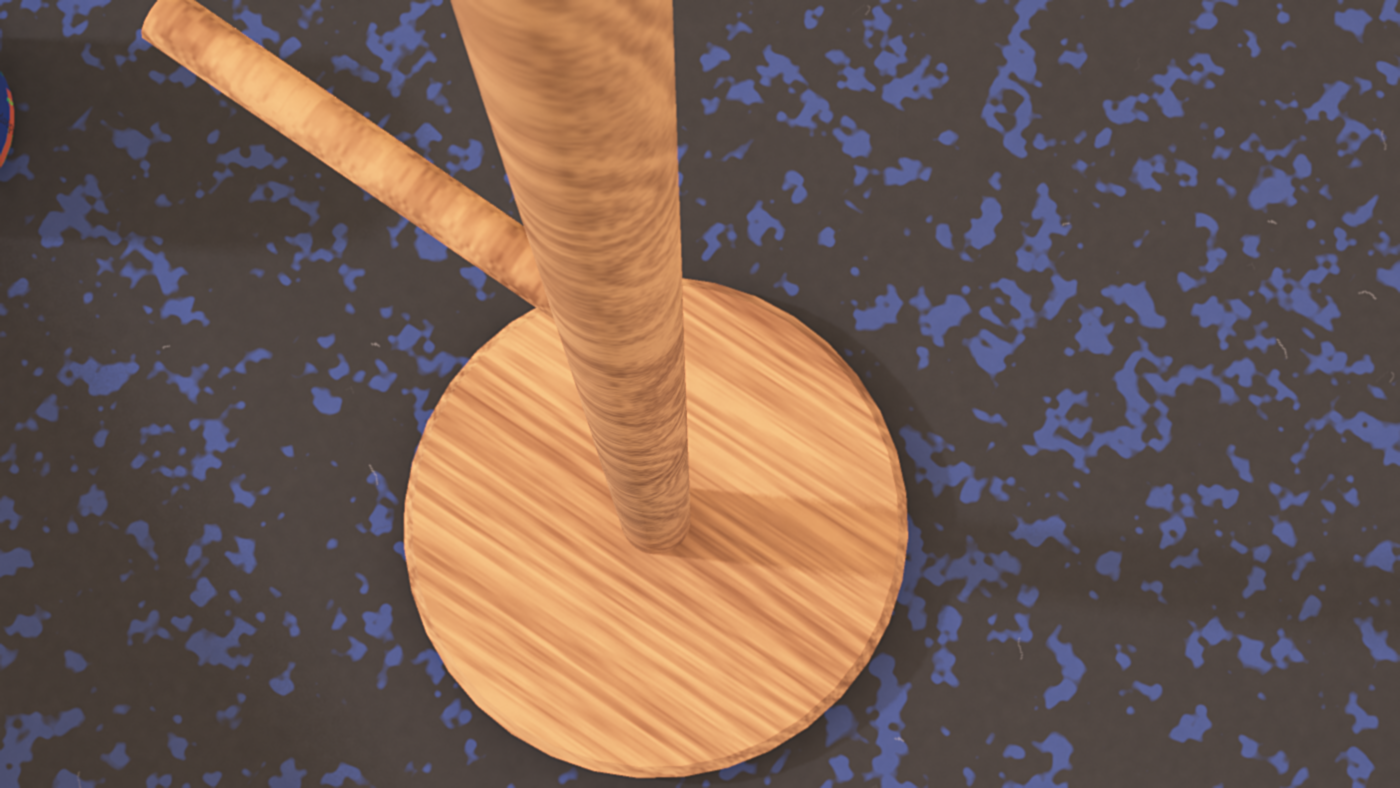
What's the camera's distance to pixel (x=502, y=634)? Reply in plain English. Judging by eye, pixel (x=502, y=634) is 542 mm from the camera.
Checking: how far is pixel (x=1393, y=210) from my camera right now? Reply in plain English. Judging by eye, pixel (x=1393, y=210) is 581 mm from the camera.
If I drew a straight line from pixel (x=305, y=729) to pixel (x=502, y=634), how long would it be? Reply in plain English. The distance separating pixel (x=305, y=729) and pixel (x=502, y=634) is roughly 65 mm.
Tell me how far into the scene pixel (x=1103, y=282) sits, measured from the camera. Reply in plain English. The distance from the camera to pixel (x=1103, y=282) is 577 mm.
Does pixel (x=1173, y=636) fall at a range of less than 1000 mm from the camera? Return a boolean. True
